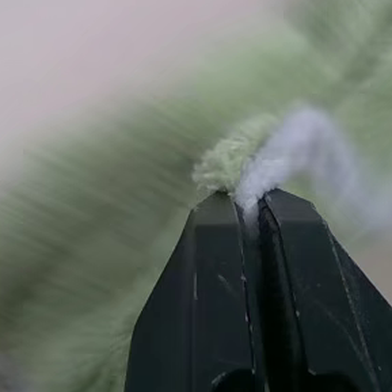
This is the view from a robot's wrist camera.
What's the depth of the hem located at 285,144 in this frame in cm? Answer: 10.3
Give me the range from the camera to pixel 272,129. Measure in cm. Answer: 10.3
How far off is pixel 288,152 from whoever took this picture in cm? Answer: 10.3
